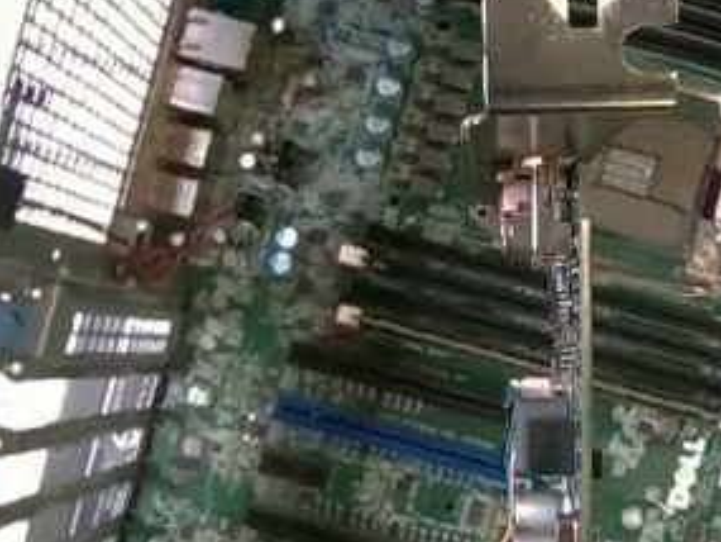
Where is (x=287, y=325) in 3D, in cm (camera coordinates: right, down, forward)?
(-2.6, 2.0, 36.9)

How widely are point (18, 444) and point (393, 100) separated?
178 millimetres

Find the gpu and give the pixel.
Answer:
(565, 335)

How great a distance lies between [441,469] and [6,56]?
0.203 metres

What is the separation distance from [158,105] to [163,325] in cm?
7.5

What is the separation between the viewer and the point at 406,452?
0.354m

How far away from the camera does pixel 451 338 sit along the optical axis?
14.06 inches

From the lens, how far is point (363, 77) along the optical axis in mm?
372

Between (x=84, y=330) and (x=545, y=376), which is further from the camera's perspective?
(x=545, y=376)

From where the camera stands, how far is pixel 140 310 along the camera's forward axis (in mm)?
329

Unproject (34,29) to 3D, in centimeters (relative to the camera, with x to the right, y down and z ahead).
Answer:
(-7.9, -5.8, 25.7)

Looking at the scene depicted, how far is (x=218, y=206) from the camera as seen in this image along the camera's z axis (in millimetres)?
371

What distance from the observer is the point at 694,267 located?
13.58 inches

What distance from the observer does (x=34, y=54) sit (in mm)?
261

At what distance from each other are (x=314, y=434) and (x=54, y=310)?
125mm

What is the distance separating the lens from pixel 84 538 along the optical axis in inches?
13.25

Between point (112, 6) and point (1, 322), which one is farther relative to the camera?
point (112, 6)

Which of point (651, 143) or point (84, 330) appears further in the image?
point (651, 143)
